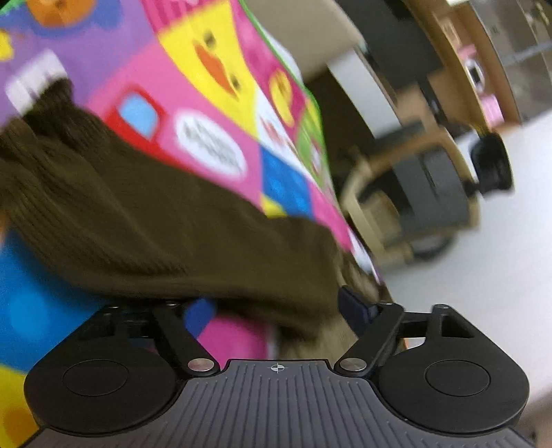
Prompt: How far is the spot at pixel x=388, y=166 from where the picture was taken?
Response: 86.4 cm

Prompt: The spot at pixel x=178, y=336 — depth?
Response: 7.3 cm

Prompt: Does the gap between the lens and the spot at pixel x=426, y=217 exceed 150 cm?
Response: No

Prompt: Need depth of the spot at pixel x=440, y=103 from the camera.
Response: 127.5 cm

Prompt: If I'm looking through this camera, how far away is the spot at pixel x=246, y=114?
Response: 33.5 cm

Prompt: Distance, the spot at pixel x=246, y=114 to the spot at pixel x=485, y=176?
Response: 81.9 cm

